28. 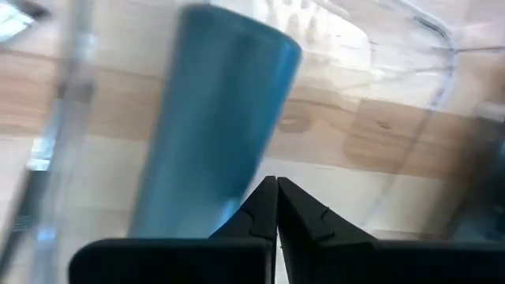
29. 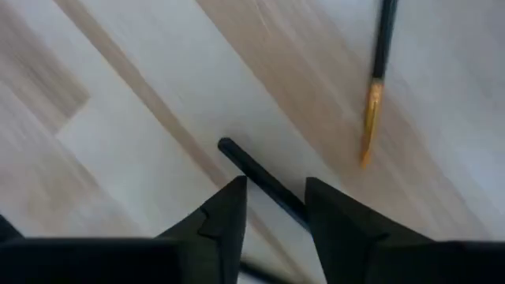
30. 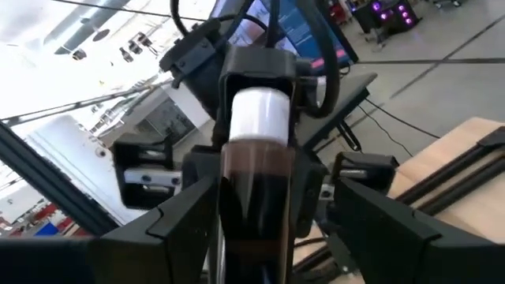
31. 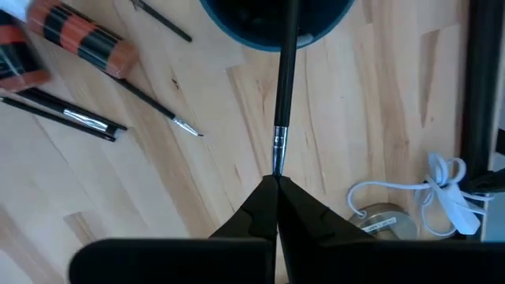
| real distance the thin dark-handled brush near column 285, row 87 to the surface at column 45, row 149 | 29 centimeters. |
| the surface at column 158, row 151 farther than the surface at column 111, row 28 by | 5 centimeters. |
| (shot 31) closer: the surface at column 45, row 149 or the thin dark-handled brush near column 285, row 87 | The thin dark-handled brush near column 285, row 87. |
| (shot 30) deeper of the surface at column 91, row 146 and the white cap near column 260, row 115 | The surface at column 91, row 146. |
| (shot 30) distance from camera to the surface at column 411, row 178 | 61 centimeters. |
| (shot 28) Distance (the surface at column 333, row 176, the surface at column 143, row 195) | 12 centimeters. |
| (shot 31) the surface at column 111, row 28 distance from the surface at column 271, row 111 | 17 centimeters. |
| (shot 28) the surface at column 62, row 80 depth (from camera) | 12 centimeters. |
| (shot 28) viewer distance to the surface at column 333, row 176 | 16 centimeters. |
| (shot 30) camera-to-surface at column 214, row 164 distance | 15 centimeters. |
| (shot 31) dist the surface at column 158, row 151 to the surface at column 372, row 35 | 26 centimeters. |
